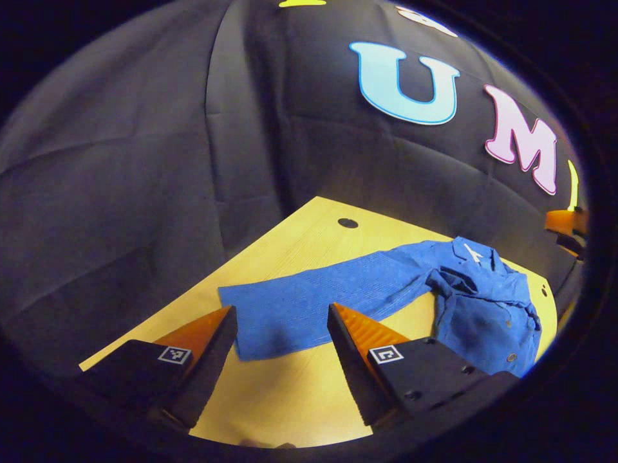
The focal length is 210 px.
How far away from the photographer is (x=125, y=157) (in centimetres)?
33.9

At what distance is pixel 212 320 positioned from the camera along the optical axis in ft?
0.342

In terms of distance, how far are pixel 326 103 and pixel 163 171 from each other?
1.706 ft

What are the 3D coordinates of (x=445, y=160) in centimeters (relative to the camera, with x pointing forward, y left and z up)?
(46.7, -40.4, 23.0)

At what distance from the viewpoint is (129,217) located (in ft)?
1.294

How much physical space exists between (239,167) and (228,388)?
0.680m

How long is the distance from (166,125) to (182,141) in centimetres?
7.9

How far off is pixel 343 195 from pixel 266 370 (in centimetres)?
59.5

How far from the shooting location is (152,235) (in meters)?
0.470

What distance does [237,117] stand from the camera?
542mm

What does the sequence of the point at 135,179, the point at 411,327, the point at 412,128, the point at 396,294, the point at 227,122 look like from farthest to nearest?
1. the point at 227,122
2. the point at 412,128
3. the point at 135,179
4. the point at 396,294
5. the point at 411,327

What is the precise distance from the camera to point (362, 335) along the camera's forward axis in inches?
3.89

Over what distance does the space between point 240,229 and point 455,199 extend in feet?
2.520

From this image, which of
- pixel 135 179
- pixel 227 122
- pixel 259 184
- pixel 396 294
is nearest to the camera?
pixel 396 294

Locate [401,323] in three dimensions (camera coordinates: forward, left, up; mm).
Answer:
(241, -134, -142)

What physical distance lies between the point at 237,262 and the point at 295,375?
0.229 meters

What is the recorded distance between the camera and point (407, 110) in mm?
427

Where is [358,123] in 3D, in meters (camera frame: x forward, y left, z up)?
(0.504, -0.153, 0.346)

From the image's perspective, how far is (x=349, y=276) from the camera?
1.097 ft

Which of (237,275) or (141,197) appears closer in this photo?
(237,275)

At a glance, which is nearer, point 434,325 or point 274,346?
point 274,346

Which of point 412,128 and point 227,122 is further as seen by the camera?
point 227,122

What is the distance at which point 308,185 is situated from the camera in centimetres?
68.3
